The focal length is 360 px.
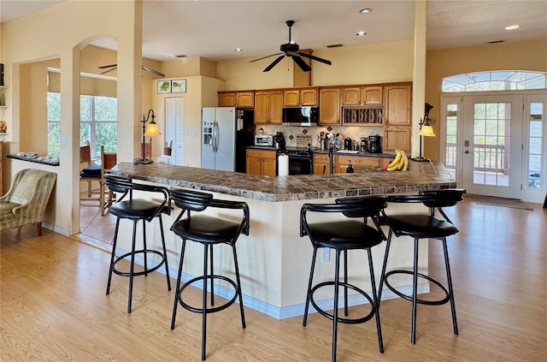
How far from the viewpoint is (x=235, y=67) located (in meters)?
8.38

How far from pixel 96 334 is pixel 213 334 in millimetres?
746

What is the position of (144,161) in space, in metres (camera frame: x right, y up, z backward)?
(-1.33, 0.20, -3.75)

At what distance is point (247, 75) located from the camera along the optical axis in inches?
324

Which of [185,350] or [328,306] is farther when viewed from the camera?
[328,306]

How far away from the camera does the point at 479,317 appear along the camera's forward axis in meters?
2.57

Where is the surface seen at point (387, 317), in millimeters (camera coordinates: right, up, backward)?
(804, -964, -2561)

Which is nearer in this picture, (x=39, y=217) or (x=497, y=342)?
(x=497, y=342)

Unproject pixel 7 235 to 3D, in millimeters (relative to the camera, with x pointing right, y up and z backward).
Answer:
(-3213, -660, -4383)

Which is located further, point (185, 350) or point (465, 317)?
point (465, 317)

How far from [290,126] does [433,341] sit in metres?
5.80

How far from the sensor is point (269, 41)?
21.5 feet

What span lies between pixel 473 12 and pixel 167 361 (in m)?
5.33

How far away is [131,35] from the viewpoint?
3.76 m

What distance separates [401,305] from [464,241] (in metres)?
2.10

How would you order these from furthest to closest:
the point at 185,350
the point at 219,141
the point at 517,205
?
the point at 219,141, the point at 517,205, the point at 185,350

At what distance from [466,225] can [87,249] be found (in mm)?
4862

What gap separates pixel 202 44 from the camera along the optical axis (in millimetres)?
6914

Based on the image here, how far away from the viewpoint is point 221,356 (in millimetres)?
2111

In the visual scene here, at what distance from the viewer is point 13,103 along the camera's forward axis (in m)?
5.41

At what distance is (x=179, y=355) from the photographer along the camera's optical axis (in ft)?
6.93

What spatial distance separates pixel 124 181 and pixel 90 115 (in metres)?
5.22

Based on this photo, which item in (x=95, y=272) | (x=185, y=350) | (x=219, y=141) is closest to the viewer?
(x=185, y=350)
